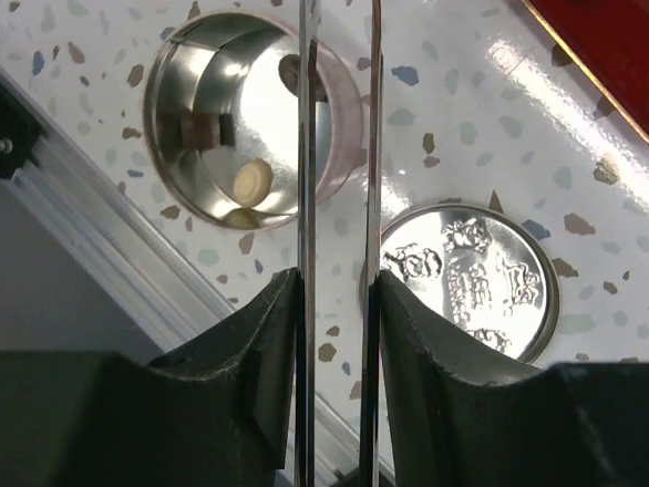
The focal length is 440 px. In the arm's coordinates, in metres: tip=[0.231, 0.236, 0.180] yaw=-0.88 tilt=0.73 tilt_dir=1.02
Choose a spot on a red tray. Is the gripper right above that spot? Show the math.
Red tray: at (622, 24)
Going straight down, the gripper lands at: (407, 208)
Gap right in the picture ≈ 0.122 m
Gap up in the picture ≈ 0.113 m
Picture right, in the arm's axes = (cos(yaw), sin(yaw)) = (cos(-0.88), sin(-0.88)) = (0.637, -0.771)
Picture up, in the arm's axes = (-sin(yaw), cos(yaw)) = (0.771, 0.637)
Move = gap right × picture right + gap up × picture up = 0.122 × (0.637, -0.771) + 0.113 × (0.771, 0.637) = (0.165, -0.022) m
Goal = tip + move = (0.231, 0.236) + (0.165, -0.022) = (0.396, 0.214) m
Length of the move = √(0.165² + (-0.022)²) = 0.166 m
Lined up (within 0.02 m)? 0.166 ≥ 0.02, so no
